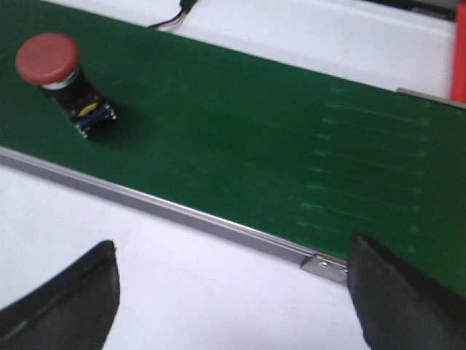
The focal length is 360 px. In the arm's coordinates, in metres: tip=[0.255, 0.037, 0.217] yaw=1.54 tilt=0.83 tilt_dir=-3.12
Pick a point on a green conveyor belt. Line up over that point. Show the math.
Green conveyor belt: pixel (311, 158)
Spot straight below the gripper: (251, 315)
Offset right in the picture ≈ 0.053 m
Offset up in the picture ≈ 0.106 m
Picture right, in the arm's axes = (cos(yaw), sin(yaw)) = (cos(1.54), sin(1.54)) = (0.031, 1.000)
Picture up, in the arm's axes = (-sin(yaw), cos(yaw)) = (-1.000, 0.031)
Move = offset right × picture right + offset up × picture up = 0.053 × (0.031, 1.000) + 0.106 × (-1.000, 0.031) = (-0.104, 0.056) m
New position = tip + move = (0.255, 0.037) + (-0.104, 0.056) = (0.151, 0.093) m
Distance to move = √((-0.104)² + 0.056²) = 0.118 m
Lined up already (within 0.02 m)? 0.118 ≥ 0.02, so no
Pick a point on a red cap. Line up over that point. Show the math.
Red cap: pixel (47, 58)
Spot straight below the gripper: (251, 315)
Offset right in the picture ≈ -0.113 m
Offset up in the picture ≈ 0.135 m
Picture right, in the arm's axes = (cos(yaw), sin(yaw)) = (cos(1.54), sin(1.54)) = (0.031, 1.000)
Picture up, in the arm's axes = (-sin(yaw), cos(yaw)) = (-1.000, 0.031)
Move = offset right × picture right + offset up × picture up = -0.113 × (0.031, 1.000) + 0.135 × (-1.000, 0.031) = (-0.139, -0.109) m
New position = tip + move = (0.255, 0.037) + (-0.139, -0.109) = (0.116, -0.072) m
Distance to move = √((-0.139)² + (-0.109)²) = 0.177 m
Lined up already (within 0.02 m)? 0.177 ≥ 0.02, so no
